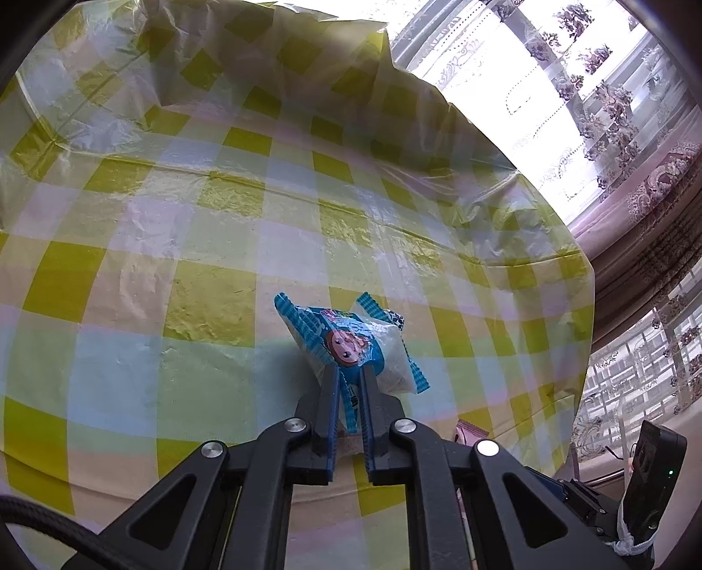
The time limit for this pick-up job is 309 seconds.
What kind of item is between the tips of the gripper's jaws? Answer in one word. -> Packet
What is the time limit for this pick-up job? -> The time limit for this job is 309 seconds.
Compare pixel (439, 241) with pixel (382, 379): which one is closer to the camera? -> pixel (382, 379)
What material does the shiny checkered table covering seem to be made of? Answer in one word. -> Plastic
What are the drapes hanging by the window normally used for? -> They are used to block or soften light from the window and give privacy.
